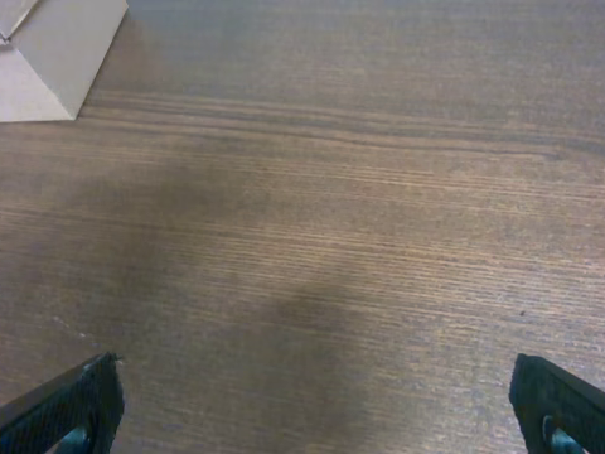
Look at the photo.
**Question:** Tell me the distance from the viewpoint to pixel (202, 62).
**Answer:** Approx. 30.9 cm

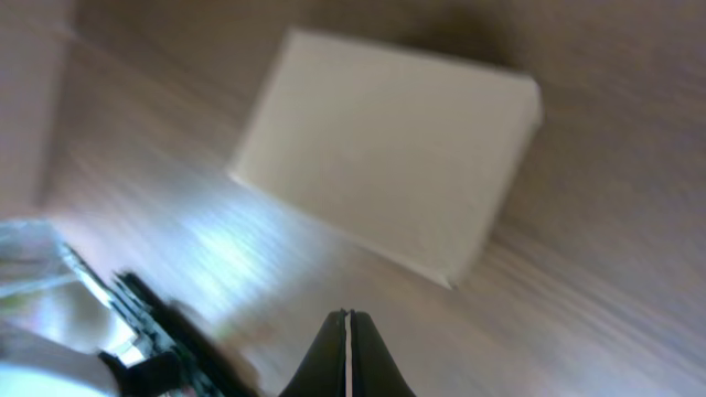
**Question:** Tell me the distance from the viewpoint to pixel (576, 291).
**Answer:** Approx. 29.3 cm

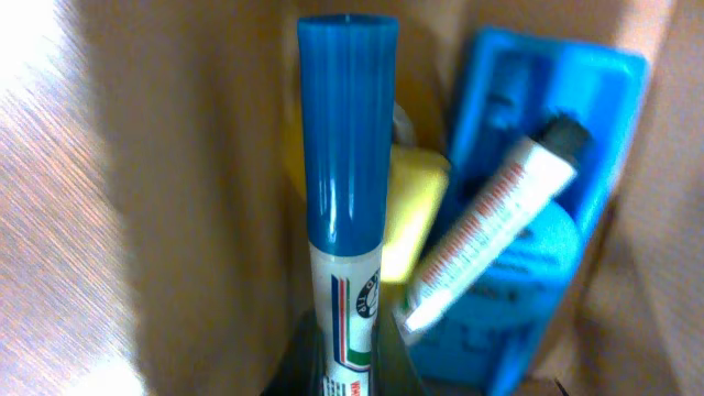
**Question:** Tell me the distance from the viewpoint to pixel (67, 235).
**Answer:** Approx. 15.8 cm

